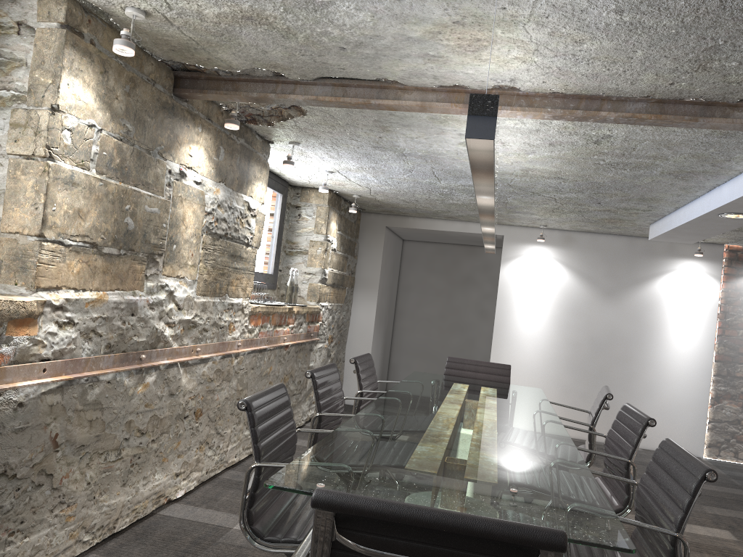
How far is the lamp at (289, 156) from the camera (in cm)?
417.3
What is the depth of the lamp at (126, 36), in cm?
233.2
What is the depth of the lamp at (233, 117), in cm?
328.3
